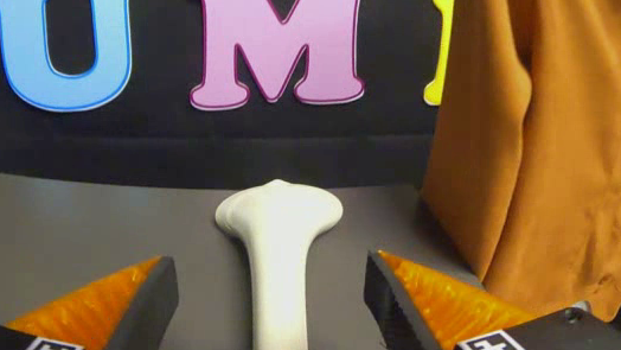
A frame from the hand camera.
**Question:** Of the two, point 480,319 and point 492,40, which is closest to the camera?
**Answer:** point 480,319

**Question:** Need depth of point 107,220 from the camera. I need it in m. Round it.
**Answer:** 0.35

**Question:** Which is at a greater distance from the camera, point 190,76 or point 385,243?
**Answer:** point 190,76

